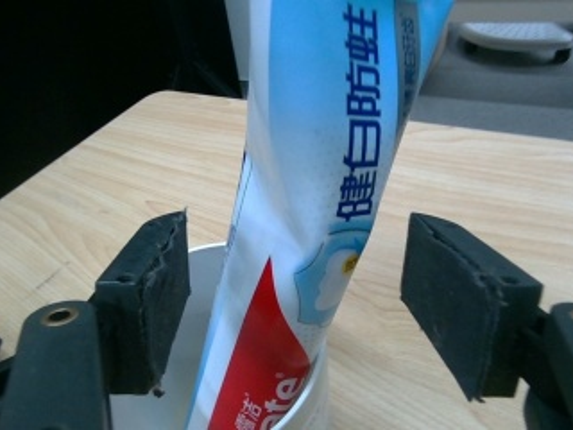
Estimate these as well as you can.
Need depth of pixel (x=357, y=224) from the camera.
7.6 centimetres

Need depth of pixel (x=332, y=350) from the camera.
21.5 centimetres

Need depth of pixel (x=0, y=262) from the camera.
29.7 centimetres

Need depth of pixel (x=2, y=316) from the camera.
25.8 centimetres

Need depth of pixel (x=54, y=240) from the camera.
30.6 centimetres

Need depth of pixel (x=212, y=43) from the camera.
137.4 centimetres

